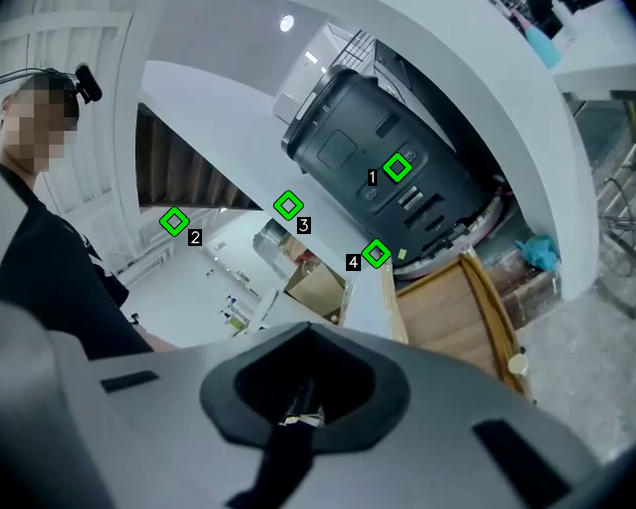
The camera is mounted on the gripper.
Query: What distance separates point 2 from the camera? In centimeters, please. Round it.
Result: 216
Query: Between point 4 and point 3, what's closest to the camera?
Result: point 3
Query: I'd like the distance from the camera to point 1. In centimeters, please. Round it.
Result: 62
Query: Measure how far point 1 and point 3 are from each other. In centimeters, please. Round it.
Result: 53
